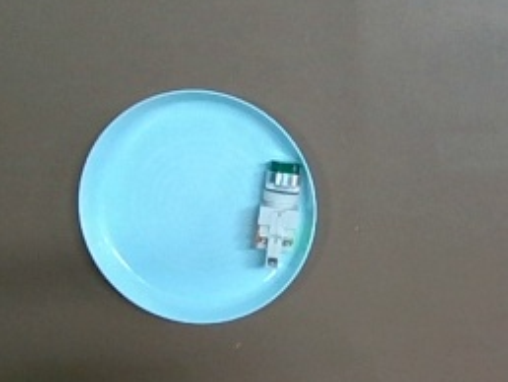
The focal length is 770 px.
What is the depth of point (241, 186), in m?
0.606
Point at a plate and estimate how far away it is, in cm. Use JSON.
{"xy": [174, 170], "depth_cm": 60.1}
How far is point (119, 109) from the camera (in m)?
0.591
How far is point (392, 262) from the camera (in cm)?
62.8
